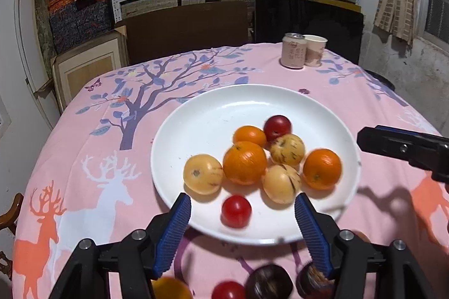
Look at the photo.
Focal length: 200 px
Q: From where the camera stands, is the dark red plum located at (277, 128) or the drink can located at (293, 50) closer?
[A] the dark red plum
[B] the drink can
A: [A] the dark red plum
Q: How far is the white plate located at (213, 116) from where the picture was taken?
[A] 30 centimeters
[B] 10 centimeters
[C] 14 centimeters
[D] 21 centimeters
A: [A] 30 centimeters
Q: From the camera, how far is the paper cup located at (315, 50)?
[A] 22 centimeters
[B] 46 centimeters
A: [B] 46 centimeters
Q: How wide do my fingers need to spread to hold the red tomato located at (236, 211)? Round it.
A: 3 centimeters
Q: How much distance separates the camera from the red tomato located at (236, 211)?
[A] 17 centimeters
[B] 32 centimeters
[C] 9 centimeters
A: [A] 17 centimeters
